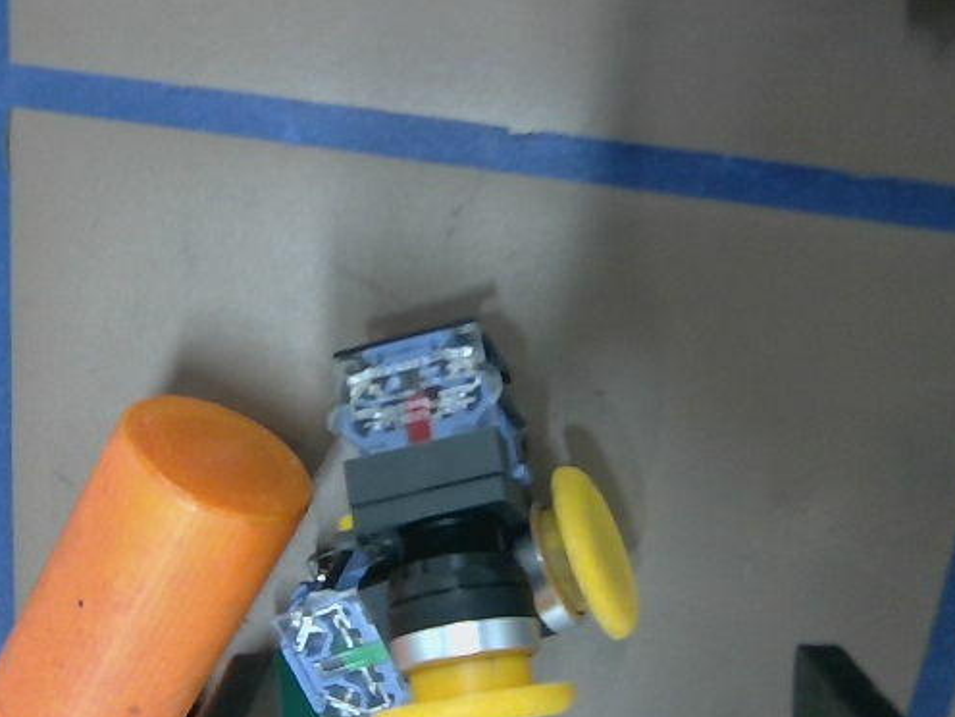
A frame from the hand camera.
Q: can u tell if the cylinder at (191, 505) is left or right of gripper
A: left
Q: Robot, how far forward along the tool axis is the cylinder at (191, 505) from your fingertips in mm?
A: 25
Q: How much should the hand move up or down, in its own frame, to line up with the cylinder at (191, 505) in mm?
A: 24 up
